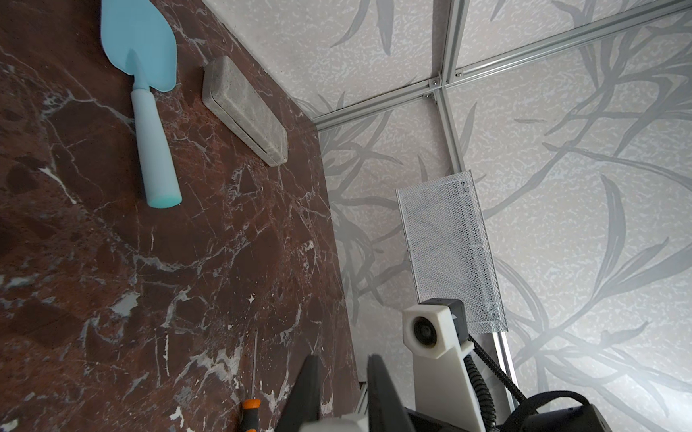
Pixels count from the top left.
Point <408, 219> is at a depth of 0.67 meters.
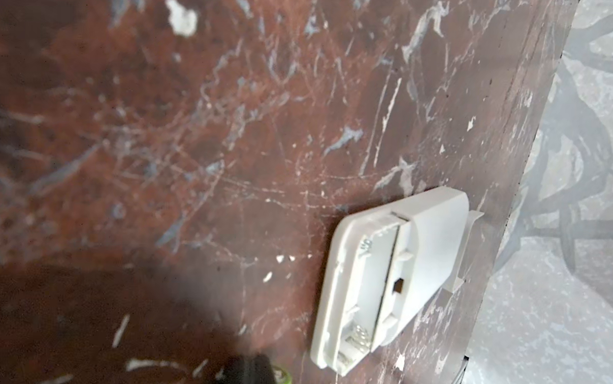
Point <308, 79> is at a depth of 0.09 meters.
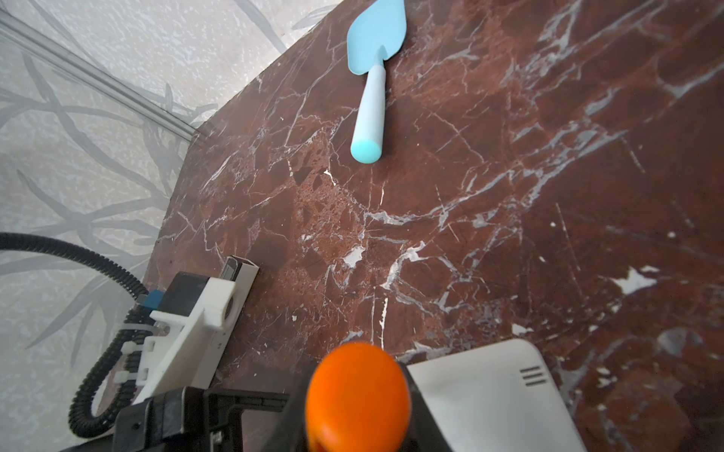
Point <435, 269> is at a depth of 0.17 meters.
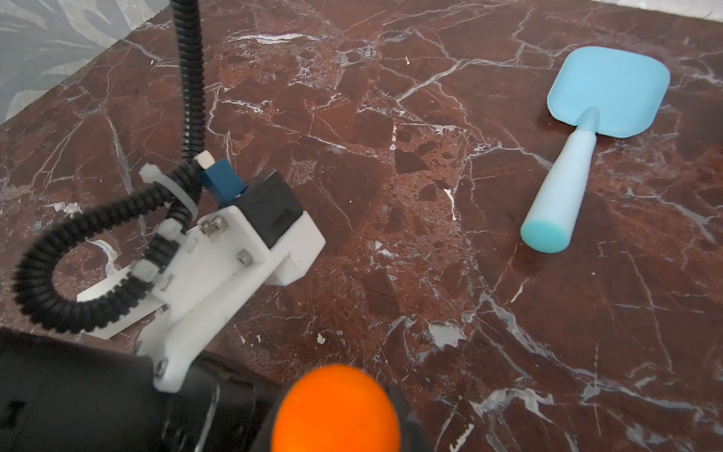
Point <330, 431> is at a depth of 0.06 meters.
